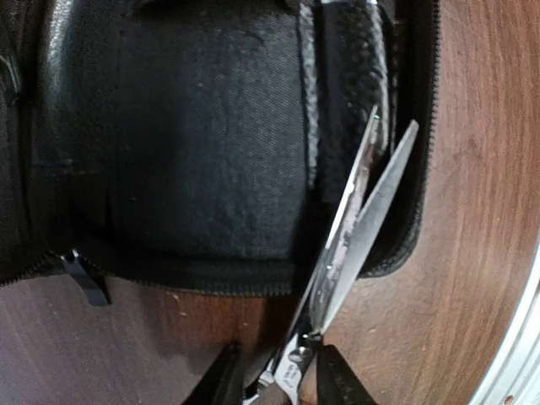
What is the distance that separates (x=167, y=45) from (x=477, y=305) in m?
0.15

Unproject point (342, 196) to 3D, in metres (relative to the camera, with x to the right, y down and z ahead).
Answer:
(0.017, -0.004, 0.071)

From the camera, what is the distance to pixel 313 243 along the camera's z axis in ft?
0.25

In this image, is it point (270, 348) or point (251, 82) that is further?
point (270, 348)

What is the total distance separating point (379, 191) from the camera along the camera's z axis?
66 mm

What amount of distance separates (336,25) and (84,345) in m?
0.14

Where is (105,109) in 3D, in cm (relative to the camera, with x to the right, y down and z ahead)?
(-4.6, -2.7, 6.3)

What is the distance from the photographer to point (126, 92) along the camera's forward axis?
0.06 meters

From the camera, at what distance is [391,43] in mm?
63

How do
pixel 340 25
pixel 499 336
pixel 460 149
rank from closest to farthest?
pixel 340 25 → pixel 460 149 → pixel 499 336

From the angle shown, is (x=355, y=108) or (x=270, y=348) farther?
(x=270, y=348)

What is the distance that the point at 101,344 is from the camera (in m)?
0.09

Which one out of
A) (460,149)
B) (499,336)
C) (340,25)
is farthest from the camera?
(499,336)

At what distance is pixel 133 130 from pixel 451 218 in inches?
4.13

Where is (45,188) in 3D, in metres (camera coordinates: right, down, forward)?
(-0.066, -0.006, 0.063)

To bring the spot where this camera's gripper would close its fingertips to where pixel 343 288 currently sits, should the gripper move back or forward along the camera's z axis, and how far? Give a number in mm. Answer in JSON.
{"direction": "back", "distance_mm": 20}

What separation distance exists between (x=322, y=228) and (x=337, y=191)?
1.1 cm

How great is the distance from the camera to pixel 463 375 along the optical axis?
0.11 m

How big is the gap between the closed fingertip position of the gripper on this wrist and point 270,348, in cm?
0.5

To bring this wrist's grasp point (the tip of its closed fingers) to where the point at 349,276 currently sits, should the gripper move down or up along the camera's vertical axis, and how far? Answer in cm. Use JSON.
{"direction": "up", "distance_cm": 3.6}

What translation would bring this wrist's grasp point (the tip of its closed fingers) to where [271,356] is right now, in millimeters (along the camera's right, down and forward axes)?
(-3, 0, 2)

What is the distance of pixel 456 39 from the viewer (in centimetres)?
7.3

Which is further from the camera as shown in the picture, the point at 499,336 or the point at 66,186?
the point at 499,336

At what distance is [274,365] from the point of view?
0.08 metres

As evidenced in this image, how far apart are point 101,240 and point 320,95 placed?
0.07 m

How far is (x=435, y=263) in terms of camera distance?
9.2cm
